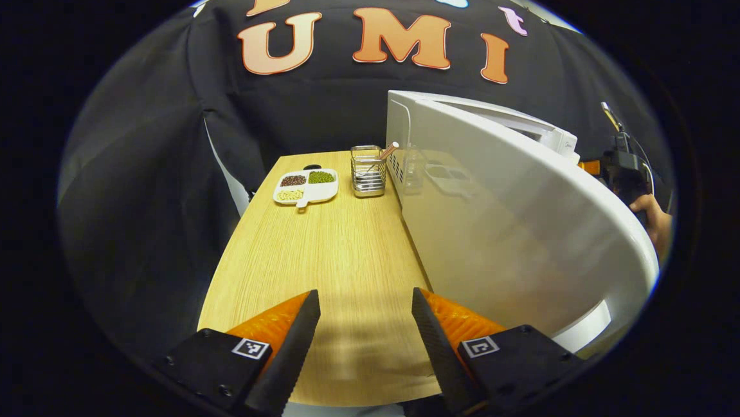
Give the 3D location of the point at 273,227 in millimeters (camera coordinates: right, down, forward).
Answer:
(-201, 46, 394)

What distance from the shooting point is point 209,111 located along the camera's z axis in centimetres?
54.3

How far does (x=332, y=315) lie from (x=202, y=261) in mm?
727

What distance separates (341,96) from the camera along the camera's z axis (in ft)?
2.091

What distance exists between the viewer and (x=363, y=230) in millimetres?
401

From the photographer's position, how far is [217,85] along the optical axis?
0.499 meters

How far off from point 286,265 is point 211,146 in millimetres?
742

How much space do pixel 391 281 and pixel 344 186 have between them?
318 millimetres

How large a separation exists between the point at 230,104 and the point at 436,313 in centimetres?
97.2

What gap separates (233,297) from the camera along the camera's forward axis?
0.811 ft

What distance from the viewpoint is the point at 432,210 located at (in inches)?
10.50

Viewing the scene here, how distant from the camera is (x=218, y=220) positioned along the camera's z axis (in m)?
0.753

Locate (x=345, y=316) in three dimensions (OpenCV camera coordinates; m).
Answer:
(-0.033, 0.173, 0.250)

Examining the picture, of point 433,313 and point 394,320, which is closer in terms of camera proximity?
point 433,313

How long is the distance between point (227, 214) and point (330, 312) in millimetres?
873

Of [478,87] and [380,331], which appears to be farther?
[478,87]

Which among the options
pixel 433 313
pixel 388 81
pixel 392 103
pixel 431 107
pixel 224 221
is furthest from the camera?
pixel 224 221

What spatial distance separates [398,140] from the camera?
1.367 feet

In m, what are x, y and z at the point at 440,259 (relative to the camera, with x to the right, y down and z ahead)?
(0.091, 0.074, 0.245)

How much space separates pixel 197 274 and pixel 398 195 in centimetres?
82.4

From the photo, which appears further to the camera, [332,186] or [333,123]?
[333,123]

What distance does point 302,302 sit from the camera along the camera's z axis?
4.67 inches

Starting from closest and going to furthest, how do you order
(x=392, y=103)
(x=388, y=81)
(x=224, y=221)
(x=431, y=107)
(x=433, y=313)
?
(x=433, y=313) → (x=431, y=107) → (x=392, y=103) → (x=388, y=81) → (x=224, y=221)
